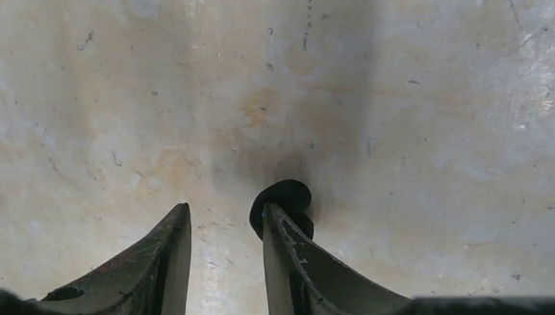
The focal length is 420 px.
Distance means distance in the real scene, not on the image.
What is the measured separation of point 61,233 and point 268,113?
141 millimetres

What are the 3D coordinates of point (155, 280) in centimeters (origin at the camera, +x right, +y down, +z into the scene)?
(-2.4, 2.4, 8.0)

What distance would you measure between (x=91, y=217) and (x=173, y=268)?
12.2cm

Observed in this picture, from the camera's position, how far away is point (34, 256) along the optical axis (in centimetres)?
22.7

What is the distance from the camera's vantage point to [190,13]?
0.14 m

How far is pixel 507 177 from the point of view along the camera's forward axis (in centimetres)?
13.4

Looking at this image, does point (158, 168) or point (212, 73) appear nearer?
point (212, 73)

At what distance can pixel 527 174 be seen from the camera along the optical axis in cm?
13.2

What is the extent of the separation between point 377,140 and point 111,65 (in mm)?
104

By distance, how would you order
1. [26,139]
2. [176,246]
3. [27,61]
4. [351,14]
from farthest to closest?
1. [26,139]
2. [27,61]
3. [351,14]
4. [176,246]

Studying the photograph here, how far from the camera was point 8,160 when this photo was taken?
0.20m

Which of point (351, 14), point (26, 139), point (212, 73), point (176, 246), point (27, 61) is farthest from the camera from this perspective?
point (26, 139)

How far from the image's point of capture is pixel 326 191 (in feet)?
0.51

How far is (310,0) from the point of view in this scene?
127mm

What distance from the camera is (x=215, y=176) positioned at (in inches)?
6.52

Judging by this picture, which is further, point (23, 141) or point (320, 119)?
point (23, 141)

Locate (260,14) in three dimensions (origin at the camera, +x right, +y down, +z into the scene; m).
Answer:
(-0.006, -0.046, 0.133)

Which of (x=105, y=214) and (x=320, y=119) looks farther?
(x=105, y=214)

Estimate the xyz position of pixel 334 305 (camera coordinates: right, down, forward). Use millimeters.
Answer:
(9, 23, 65)

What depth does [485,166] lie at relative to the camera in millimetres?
134

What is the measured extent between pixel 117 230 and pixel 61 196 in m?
0.03

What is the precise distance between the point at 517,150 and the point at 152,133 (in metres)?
0.13

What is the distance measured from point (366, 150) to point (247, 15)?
6.0 centimetres
